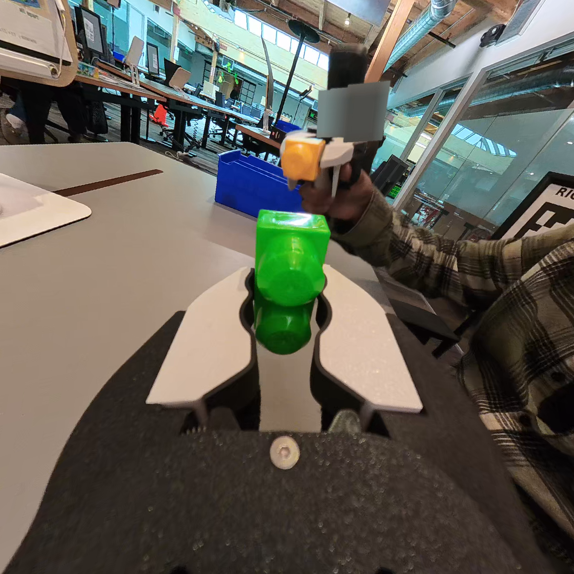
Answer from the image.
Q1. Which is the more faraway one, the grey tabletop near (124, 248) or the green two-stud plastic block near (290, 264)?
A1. grey tabletop

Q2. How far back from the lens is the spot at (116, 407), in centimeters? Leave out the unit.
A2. 6.0

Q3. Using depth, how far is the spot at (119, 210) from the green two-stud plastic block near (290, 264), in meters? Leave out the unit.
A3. 0.420

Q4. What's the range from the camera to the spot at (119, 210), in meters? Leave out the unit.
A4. 0.388

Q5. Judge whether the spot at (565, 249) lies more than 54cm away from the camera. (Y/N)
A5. N.

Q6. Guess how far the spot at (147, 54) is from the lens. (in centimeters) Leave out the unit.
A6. 310.6

